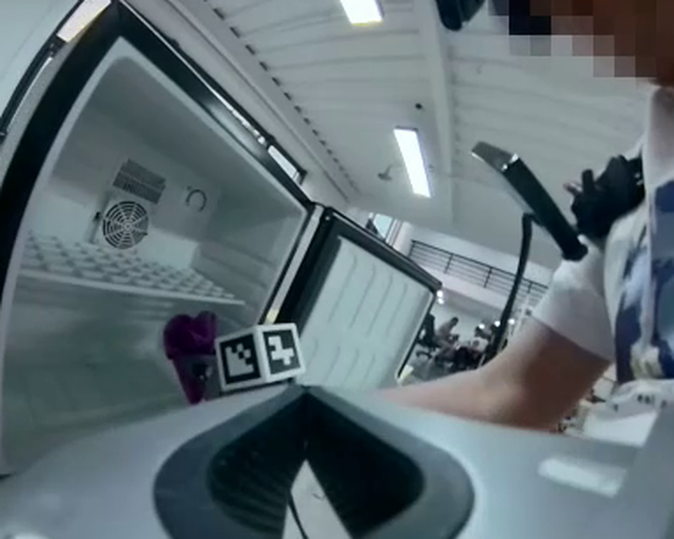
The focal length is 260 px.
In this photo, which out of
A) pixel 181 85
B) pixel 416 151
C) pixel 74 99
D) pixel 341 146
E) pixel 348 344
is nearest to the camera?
pixel 74 99

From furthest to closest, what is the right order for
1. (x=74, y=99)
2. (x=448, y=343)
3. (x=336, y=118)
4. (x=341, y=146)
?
(x=448, y=343)
(x=341, y=146)
(x=336, y=118)
(x=74, y=99)

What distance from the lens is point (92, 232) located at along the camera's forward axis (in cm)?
27.7

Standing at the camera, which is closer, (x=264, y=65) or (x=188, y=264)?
(x=188, y=264)

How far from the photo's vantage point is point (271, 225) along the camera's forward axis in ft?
1.408

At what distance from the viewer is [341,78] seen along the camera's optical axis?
2.064m

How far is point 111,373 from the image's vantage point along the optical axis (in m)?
0.339

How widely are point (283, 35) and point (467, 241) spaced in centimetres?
345.8

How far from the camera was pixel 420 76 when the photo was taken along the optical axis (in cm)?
172.9

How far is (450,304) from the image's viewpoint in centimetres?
422.6

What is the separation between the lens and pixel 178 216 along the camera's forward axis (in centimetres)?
39.9

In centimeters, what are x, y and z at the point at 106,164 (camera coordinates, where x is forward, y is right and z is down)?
(26.2, -30.7, -14.3)

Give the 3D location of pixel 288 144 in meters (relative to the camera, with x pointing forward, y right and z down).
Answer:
(3.269, -0.617, -1.667)

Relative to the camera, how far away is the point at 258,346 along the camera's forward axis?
274mm

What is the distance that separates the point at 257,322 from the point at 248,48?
276.8 cm

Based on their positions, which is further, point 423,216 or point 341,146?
point 423,216

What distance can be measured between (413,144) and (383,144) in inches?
34.94

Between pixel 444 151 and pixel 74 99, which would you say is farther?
pixel 444 151

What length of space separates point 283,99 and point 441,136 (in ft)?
5.733

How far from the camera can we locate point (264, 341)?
0.279 meters

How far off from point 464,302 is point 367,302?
4.167 meters

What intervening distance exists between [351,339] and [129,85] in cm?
51.7

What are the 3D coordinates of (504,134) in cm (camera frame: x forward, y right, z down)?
(190.0, 141.7, -109.6)
